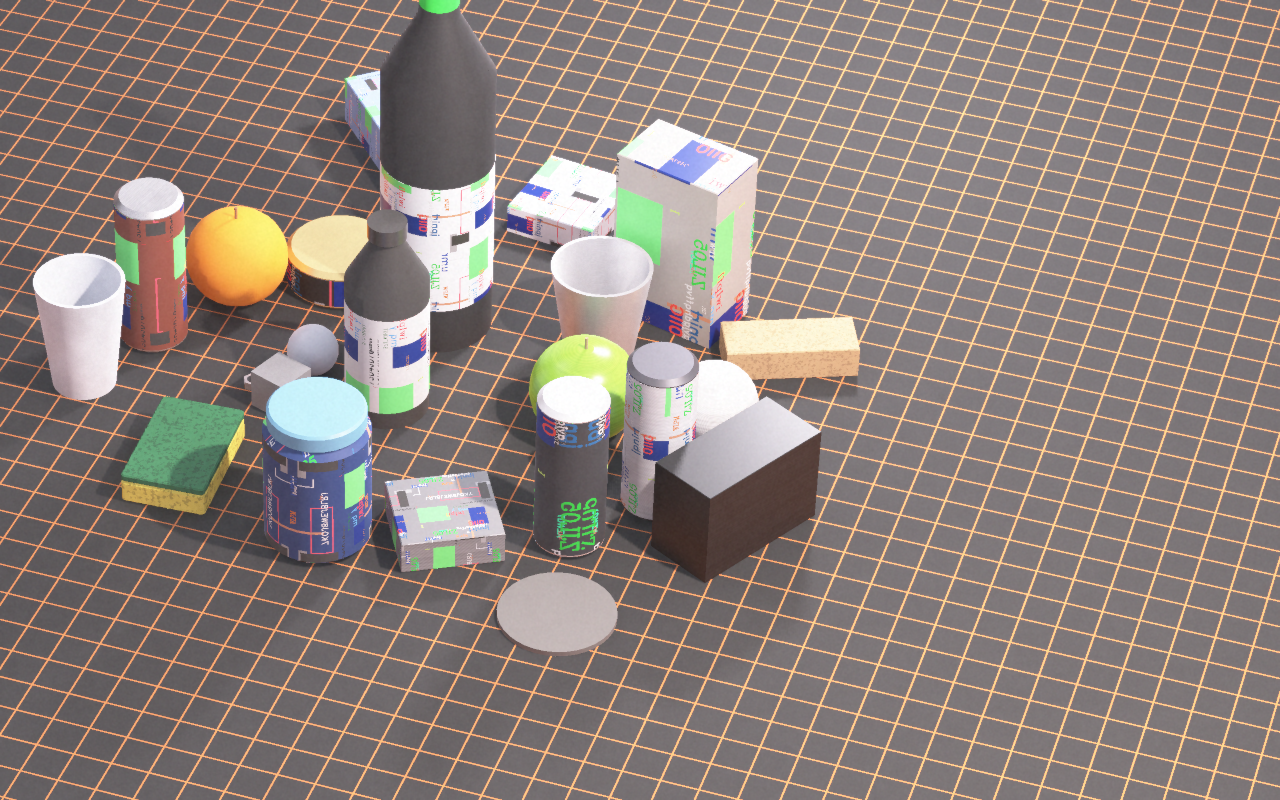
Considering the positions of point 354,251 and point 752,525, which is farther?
point 354,251

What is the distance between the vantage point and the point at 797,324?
3.355 metres

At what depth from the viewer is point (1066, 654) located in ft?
10.184

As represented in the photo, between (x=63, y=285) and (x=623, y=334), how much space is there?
429mm

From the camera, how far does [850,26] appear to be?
3735 mm

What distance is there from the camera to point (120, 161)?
3.537 m

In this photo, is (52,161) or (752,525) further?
(52,161)

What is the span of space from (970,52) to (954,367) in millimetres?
444

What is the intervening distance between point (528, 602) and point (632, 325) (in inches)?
11.79

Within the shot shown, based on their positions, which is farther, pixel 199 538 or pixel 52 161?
pixel 52 161

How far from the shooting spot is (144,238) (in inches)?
128.60

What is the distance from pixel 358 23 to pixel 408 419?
55.3 cm

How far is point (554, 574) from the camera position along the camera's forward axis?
3.145 metres

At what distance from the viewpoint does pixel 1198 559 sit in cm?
319.3

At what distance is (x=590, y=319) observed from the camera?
330.8cm

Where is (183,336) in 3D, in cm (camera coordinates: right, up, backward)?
(-35.4, 4.9, -334.4)

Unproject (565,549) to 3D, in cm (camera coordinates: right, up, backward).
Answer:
(-5.4, -10.9, -315.7)
